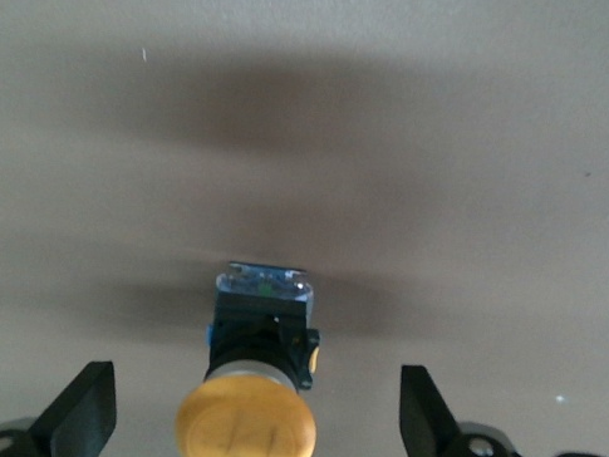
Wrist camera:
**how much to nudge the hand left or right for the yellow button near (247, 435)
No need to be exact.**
Left 2 millimetres

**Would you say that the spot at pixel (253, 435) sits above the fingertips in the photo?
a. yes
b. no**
b

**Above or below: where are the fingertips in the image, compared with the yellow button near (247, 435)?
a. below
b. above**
b

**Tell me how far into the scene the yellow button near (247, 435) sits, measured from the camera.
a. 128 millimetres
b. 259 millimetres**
a

